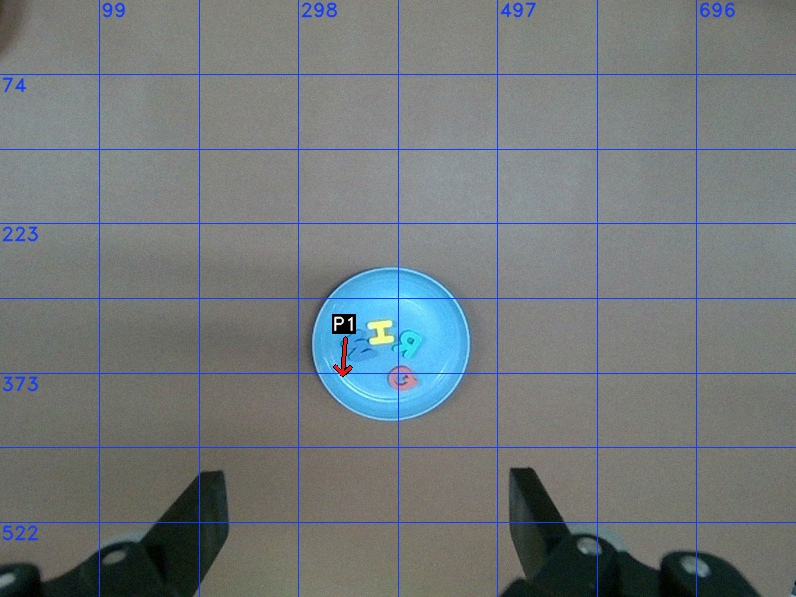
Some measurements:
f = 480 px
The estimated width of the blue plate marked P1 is 198 mm.
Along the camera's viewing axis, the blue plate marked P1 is 622 mm out.
